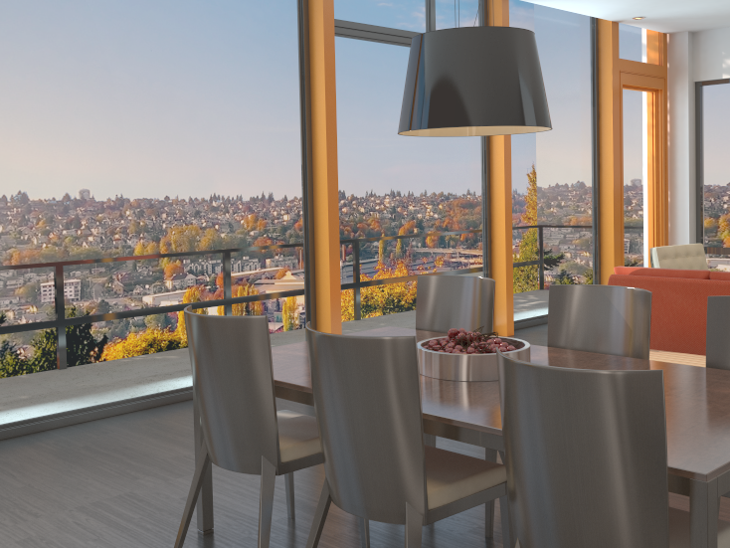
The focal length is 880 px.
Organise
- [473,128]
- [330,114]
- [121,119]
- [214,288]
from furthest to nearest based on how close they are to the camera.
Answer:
1. [330,114]
2. [214,288]
3. [121,119]
4. [473,128]

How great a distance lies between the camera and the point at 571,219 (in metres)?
9.32

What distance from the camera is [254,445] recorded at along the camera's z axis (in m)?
3.18

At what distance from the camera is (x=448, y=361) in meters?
3.16

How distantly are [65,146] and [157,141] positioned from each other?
0.65m

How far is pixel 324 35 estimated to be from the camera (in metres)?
6.50

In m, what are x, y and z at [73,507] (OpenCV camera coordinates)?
(-1.31, 1.05, 4.01)

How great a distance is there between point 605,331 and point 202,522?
1854 mm

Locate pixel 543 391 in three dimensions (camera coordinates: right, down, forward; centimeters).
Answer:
(43, 28, 213)

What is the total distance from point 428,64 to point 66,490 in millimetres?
2686

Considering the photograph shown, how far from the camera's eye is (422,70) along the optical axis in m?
3.07

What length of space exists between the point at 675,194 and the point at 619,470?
353 inches

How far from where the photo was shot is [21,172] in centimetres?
516

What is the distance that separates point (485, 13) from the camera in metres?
8.09

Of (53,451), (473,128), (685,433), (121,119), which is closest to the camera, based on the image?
(685,433)

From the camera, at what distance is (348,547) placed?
138 inches

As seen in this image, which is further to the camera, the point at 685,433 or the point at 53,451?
the point at 53,451

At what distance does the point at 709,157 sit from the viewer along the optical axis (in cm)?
1027

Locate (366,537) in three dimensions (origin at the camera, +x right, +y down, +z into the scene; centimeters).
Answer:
(1, 102, 349)

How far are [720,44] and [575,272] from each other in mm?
3226

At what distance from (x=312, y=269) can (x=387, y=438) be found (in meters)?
4.17

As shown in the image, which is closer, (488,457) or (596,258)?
(488,457)

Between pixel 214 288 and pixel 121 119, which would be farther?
pixel 214 288
